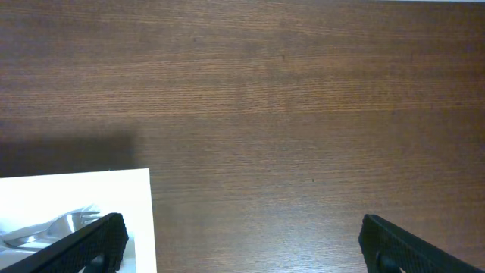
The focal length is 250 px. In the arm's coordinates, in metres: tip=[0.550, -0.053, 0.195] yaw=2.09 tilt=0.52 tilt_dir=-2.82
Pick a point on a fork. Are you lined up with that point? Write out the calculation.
Fork: at (49, 231)
Going straight down, the gripper lands at: (222, 177)
Offset right in the image ≈ -0.188 m
Offset up in the image ≈ -0.059 m
Image right, in the arm's axes = (cos(yaw), sin(yaw)) = (cos(2.09), sin(2.09)) = (-0.496, 0.868)
Image up, in the arm's axes = (-sin(yaw), cos(yaw)) = (-0.868, -0.496)
Move = offset right · image right + offset up · image up = -0.188 · (-0.496, 0.868) + (-0.059) · (-0.868, -0.496) = (0.144, -0.134) m
Target = tip + move = (0.550, -0.053) + (0.144, -0.134) = (0.694, -0.187) m
Length of the move = √(0.144² + (-0.134)²) = 0.197 m
Lined up (within 0.02 m)? 0.197 ≥ 0.02, so no
